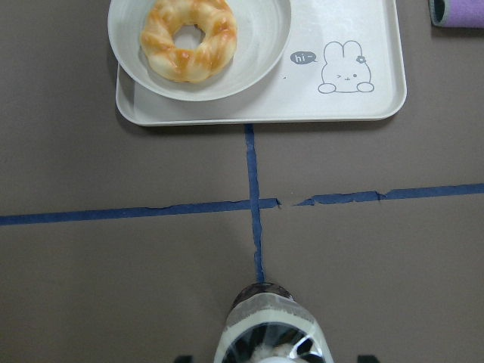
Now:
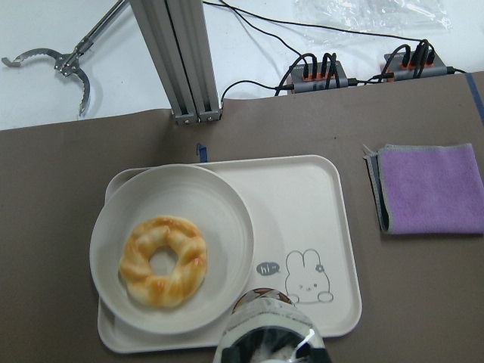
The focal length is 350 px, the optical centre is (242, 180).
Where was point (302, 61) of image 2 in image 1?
out of view
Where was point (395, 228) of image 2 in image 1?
[450, 15]
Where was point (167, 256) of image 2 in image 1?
[192, 38]
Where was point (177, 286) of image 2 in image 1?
[203, 56]
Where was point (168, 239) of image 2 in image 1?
[195, 12]
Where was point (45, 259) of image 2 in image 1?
[60, 41]
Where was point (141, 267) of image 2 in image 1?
[165, 37]
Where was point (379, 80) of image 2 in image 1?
out of view
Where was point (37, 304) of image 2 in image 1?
[51, 83]
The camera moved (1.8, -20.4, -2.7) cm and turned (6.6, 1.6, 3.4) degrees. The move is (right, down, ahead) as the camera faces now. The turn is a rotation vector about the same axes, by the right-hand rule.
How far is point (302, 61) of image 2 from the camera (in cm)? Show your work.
Match in image 1: out of view, so can't triangulate
Depth by eye ≈ 63.9 cm
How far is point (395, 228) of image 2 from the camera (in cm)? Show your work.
Match in image 1: (450, 15)
Lens distortion: small
Corrected for the turn = (450, 15) rotated by (-6.6, -1.6, -3.4) degrees = (419, 53)
Parallax in y = 53 - 228 = -175 px
Pixels from centre = 53 - 180 = -127 px
Depth = (focal length * move down - pixels from centre * move ahead) / parallax = (350 * (-20.4) - (-127) * (-2.7)) / (-175) = (-7140 - 342.9) / (-175) = -7482.9 / (-175) = 42.8 cm
